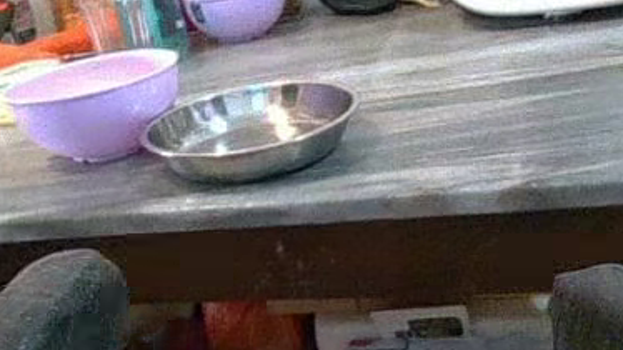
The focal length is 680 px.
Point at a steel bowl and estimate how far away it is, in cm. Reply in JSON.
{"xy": [250, 129], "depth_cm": 50.2}
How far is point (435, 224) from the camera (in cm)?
38.1
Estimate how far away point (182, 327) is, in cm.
115.4
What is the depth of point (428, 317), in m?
0.917
